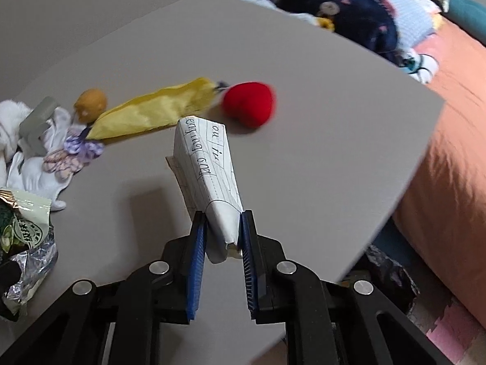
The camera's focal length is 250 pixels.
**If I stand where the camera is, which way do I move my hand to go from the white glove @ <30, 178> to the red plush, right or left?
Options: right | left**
right

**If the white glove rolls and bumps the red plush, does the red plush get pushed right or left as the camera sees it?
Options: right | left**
right

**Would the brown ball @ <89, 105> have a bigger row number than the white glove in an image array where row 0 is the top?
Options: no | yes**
no

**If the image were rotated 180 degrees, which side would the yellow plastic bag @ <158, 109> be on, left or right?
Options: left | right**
right

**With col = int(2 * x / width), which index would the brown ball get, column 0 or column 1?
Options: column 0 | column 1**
column 0

